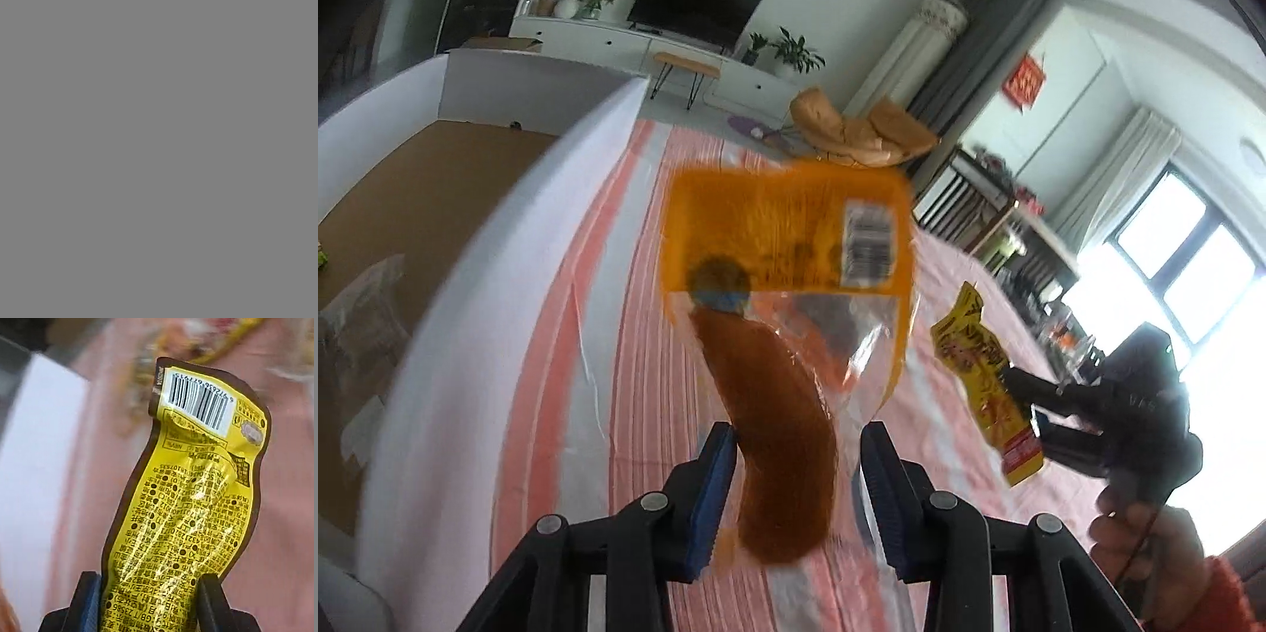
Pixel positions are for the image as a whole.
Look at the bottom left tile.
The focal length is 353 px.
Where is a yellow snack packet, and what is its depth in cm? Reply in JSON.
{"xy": [185, 502], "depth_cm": 12.1}
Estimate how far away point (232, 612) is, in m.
0.094
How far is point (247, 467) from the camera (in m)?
0.129
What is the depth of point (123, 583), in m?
0.110
